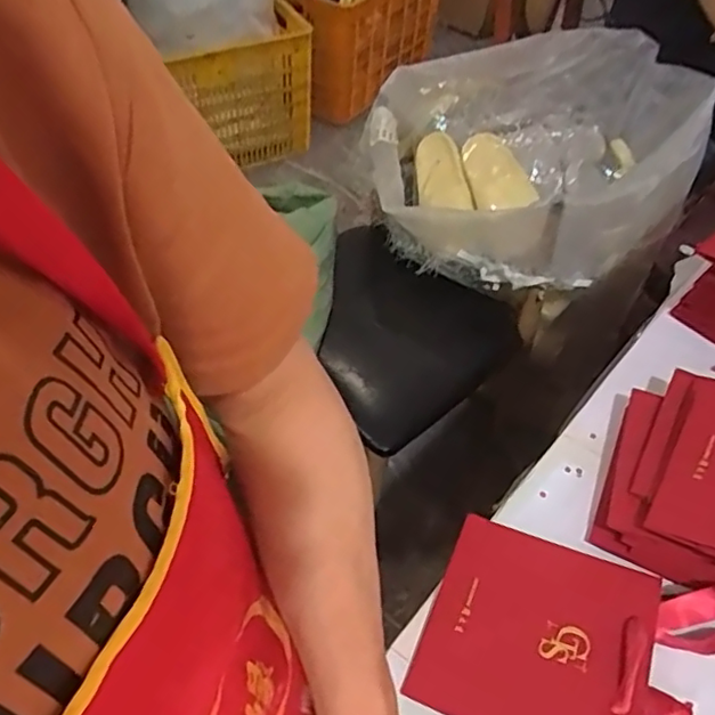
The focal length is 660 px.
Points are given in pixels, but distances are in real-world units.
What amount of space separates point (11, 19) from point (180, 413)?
11.1 centimetres

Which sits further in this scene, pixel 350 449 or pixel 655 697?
pixel 655 697

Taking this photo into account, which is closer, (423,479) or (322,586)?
(322,586)

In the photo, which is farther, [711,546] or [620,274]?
[620,274]

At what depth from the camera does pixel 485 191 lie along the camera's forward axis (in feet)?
4.086

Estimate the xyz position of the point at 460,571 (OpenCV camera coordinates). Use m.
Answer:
(0.071, 0.150, 0.447)

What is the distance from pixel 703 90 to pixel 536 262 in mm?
478

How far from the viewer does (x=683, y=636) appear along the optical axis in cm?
43.3

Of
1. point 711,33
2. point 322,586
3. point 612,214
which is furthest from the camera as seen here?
point 711,33

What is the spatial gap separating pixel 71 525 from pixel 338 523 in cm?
17.6

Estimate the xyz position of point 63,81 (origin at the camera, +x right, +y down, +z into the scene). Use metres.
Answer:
(-0.077, -0.072, 0.178)

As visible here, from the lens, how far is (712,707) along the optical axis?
0.414 meters

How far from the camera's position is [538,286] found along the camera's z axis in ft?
3.803

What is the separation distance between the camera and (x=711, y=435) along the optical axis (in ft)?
1.606

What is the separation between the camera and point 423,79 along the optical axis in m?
1.360

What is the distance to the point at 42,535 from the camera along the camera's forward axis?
150 mm

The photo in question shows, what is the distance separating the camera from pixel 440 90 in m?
1.360

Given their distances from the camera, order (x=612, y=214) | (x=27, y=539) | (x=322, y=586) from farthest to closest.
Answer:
(x=612, y=214) > (x=322, y=586) > (x=27, y=539)

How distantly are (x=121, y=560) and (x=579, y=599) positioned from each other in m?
0.357

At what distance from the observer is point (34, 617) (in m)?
0.146

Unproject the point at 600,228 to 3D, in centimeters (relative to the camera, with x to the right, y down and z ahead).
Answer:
(43.6, -22.8, 120.6)

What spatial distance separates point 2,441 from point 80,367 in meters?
0.032

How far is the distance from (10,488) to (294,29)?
95.24 inches
